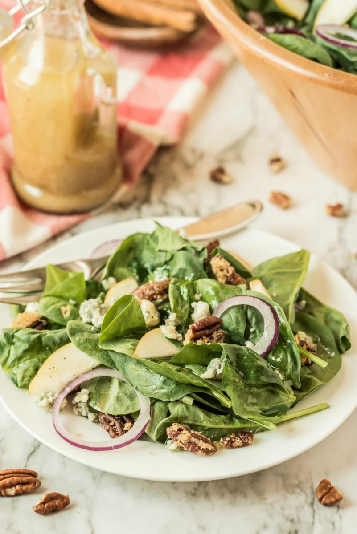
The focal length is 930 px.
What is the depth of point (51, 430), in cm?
53.8
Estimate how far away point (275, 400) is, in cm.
54.4
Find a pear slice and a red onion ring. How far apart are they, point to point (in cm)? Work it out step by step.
Pear slice: pixel (61, 369), depth ≈ 56.2 cm
Red onion ring: pixel (101, 445), depth ≈ 53.0 cm
Offset across the image ≈ 4.8 cm
Depth offset = 56.2 - 53.0 = 3.2 cm
Straight-line distance = √(offset across the image² + depth offset²) = √(4.8² + 3.2²) = 5.8 cm
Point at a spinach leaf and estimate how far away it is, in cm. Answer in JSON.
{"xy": [199, 422], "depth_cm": 53.9}
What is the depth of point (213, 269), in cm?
61.0
